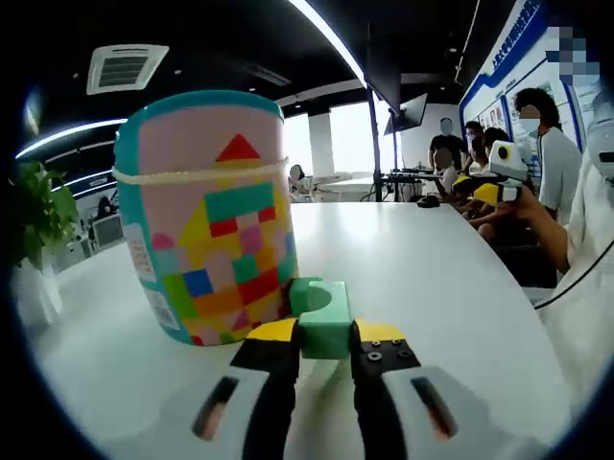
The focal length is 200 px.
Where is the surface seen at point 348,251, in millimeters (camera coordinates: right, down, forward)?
(46, 31, 335)

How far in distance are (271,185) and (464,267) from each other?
267mm

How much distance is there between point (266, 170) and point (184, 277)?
104 millimetres

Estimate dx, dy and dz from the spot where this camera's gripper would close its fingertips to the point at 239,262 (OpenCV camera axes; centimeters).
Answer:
(-5.9, -2.9, 1.7)

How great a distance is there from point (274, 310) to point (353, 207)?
57.4 cm

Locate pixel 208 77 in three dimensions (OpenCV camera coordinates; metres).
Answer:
(-1.848, -2.559, 2.165)

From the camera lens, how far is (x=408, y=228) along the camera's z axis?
42.1 cm

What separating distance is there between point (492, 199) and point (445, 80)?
13.743 feet

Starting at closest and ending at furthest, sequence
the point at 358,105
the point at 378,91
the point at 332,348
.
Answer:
the point at 332,348 < the point at 378,91 < the point at 358,105

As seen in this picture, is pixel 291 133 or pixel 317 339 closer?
pixel 317 339

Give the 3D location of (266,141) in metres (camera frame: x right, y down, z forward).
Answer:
(-0.045, -0.074, 0.147)

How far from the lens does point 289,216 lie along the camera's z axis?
0.197 meters

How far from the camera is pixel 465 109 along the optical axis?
2706mm

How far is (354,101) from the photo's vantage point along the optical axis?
4080 mm

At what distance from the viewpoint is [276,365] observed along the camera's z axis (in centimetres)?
6.4

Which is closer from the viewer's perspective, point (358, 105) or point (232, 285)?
point (232, 285)

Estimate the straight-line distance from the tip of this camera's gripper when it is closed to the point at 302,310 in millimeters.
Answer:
57

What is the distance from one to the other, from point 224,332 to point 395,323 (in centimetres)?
15.0

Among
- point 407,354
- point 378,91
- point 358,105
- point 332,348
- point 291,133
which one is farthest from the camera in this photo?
point 291,133

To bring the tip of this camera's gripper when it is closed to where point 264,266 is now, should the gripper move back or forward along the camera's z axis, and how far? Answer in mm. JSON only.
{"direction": "forward", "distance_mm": 35}

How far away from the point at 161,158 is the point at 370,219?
1.597ft

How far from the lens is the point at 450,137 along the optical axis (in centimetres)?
234.2

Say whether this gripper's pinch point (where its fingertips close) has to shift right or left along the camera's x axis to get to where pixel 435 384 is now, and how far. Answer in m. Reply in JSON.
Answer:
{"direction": "right", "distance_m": 0.041}

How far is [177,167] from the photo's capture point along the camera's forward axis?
4.02 inches

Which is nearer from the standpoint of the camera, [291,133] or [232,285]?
[232,285]

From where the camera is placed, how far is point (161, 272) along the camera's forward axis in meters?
0.115

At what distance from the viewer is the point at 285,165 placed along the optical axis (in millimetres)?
181
